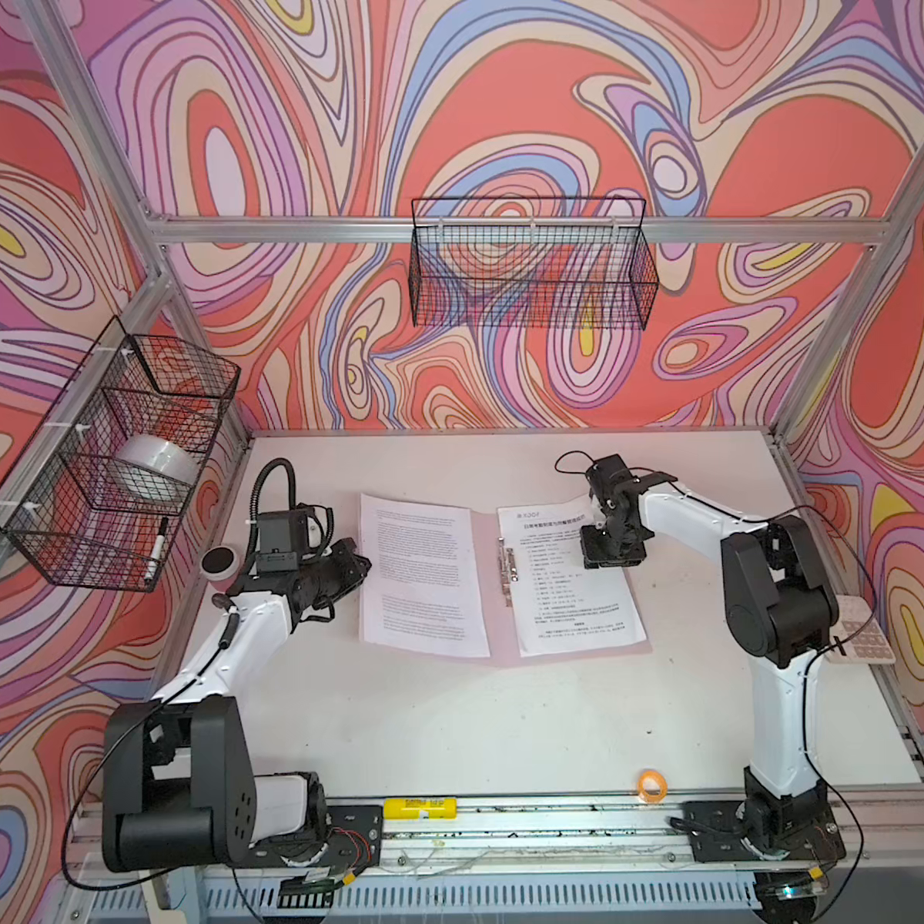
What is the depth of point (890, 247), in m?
0.938
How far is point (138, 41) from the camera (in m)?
0.744
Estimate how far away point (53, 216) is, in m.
0.739
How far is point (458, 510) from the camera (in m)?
1.077
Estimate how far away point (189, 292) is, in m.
1.009
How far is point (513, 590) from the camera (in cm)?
97.9
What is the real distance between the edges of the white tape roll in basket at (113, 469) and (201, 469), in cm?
9.9
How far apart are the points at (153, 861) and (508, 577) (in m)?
0.652
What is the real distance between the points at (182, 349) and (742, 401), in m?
1.091
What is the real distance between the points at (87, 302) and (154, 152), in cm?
25.1
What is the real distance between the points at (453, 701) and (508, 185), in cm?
82.0
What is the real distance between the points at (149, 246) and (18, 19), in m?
0.291
